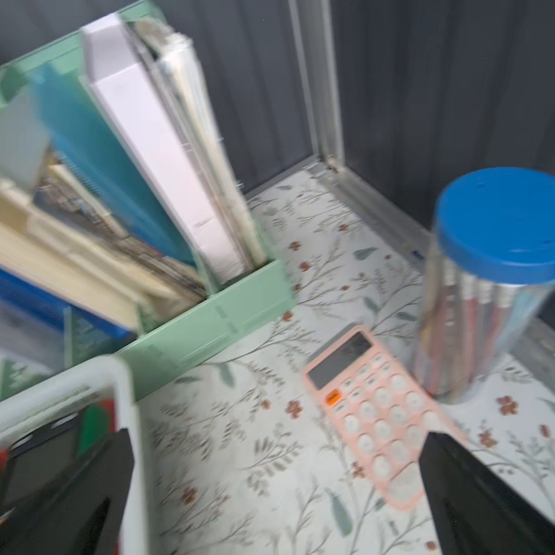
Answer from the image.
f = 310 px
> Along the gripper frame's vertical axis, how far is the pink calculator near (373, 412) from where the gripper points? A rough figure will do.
Move the gripper 17 centimetres down.
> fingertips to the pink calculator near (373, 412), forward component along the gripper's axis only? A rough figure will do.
Estimated 16 centimetres.
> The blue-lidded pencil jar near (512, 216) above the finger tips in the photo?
Yes.
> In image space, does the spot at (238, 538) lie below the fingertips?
Yes.
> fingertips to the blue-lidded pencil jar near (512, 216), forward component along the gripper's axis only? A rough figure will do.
Estimated 10 centimetres.
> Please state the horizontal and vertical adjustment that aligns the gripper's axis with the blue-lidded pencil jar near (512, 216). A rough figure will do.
Shift 12 centimetres right and 4 centimetres up.
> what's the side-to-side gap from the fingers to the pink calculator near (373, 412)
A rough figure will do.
About 9 centimetres right, I think.
